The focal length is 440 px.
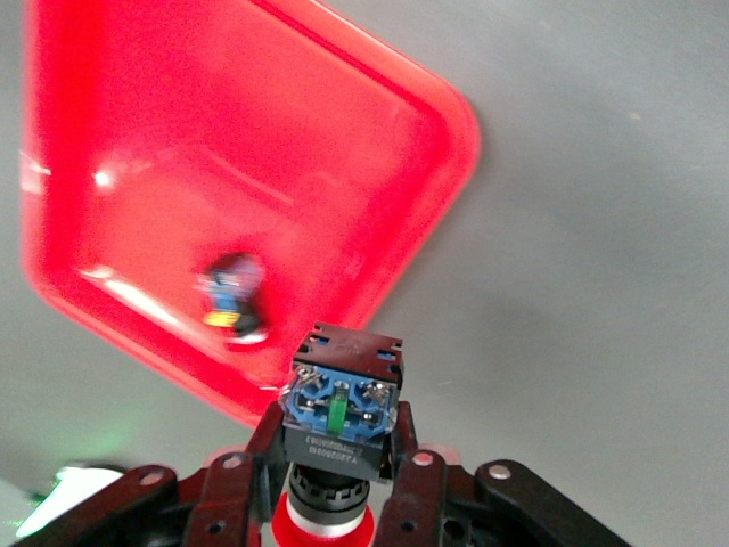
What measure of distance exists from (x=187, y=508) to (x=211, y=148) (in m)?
0.251

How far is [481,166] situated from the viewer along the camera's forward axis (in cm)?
25.8

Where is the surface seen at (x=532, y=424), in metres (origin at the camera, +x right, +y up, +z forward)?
(0.129, -0.114, 0.344)

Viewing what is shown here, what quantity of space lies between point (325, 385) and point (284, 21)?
21.3 centimetres

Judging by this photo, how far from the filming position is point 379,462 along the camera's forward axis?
13.6 cm

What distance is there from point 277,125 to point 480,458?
1.022ft

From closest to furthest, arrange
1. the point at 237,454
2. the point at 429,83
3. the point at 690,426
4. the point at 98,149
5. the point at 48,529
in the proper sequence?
the point at 48,529
the point at 237,454
the point at 429,83
the point at 690,426
the point at 98,149

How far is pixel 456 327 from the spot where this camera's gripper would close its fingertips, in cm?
17.4

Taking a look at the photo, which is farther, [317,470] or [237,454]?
[317,470]

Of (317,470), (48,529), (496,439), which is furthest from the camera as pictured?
(496,439)

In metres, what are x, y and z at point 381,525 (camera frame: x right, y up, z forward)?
(0.003, -0.048, 0.085)

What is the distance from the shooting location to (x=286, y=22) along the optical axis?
247 millimetres

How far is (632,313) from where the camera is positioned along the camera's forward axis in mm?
277

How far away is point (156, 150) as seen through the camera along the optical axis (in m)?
0.315

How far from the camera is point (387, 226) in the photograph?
290 millimetres

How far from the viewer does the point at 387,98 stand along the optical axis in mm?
252

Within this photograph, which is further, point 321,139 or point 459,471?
point 321,139

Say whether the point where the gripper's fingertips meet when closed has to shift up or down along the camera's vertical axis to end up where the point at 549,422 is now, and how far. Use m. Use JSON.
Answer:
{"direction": "down", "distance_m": 0.049}

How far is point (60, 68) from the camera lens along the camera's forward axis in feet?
0.929

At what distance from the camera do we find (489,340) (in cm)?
31.6

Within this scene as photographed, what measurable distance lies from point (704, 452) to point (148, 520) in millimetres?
366

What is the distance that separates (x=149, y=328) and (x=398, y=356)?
0.331m

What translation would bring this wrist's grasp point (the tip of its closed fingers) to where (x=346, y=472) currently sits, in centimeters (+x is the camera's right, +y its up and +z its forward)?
(0.4, 0.0, -2.4)

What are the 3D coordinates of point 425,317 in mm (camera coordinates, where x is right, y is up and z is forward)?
(42, -28, 322)

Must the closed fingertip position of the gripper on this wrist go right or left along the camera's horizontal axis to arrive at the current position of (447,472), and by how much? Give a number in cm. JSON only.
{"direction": "right", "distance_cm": 3.1}

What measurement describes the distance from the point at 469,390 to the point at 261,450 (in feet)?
0.813
